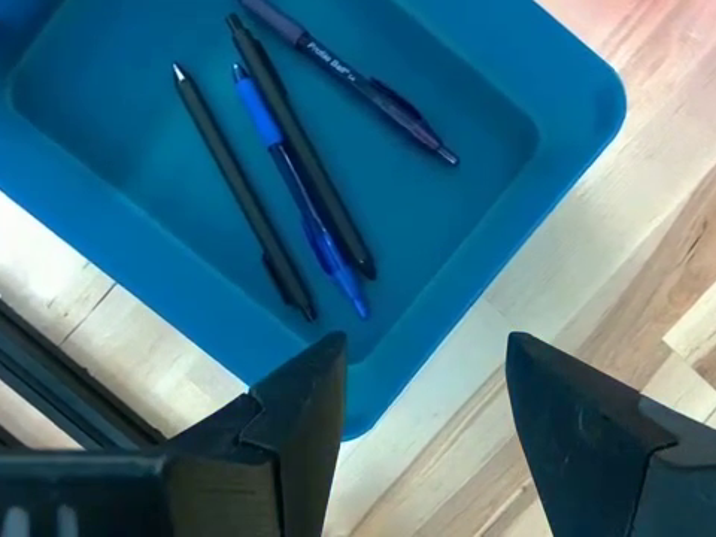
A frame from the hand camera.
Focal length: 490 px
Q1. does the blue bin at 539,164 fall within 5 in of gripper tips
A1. No

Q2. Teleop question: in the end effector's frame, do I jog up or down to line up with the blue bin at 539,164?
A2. Up

